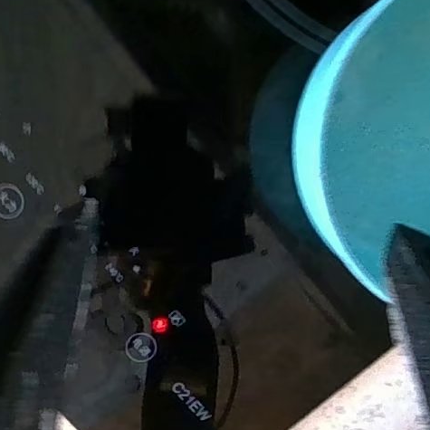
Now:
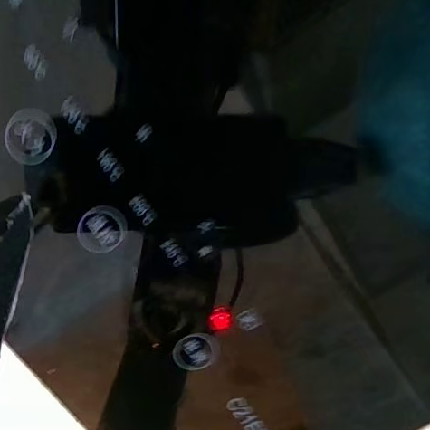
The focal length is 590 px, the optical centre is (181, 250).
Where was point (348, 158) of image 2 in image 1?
[228, 193]
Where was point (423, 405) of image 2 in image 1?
[327, 376]
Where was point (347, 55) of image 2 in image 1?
[213, 124]
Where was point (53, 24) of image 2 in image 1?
[16, 127]
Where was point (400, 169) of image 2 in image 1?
[267, 196]
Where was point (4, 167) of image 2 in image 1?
out of view
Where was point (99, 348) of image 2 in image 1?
[70, 351]
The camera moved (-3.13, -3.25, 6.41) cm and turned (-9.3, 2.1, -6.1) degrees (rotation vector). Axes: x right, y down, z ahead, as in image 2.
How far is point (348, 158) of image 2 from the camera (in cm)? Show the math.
Match in image 1: (228, 193)
Lens distortion: small
With the camera's turn undone = (228, 193) rotated by (9.3, -2.1, 6.1) degrees = (218, 99)
Shift in x = 218 - 348 = -130 px
Pixels from centre = 218 - 181 = 37 px
Depth = (focal length × move right - pixels from centre × move ahead) / shift = (590 × (-3.13) - 37 × 6.41) / (-130) = (-1846.7 - 237.17) / (-130) = -2083.87 / (-130) = 16.0 cm
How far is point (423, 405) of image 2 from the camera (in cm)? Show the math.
Match in image 1: (327, 376)
Lens distortion: small
With the camera's turn undone = (327, 376) rotated by (9.3, -2.1, 6.1) degrees = (292, 291)
Shift in x = 292 - 423 = -131 px
Pixels from centre = 292 - 181 = 111 px
Depth = (focal length × move right - pixels from centre × move ahead) / shift = (590 × (-3.13) - 111 × 6.41) / (-131) = (-1846.7 - 711.51) / (-131) = -2558.21 / (-131) = 19.5 cm
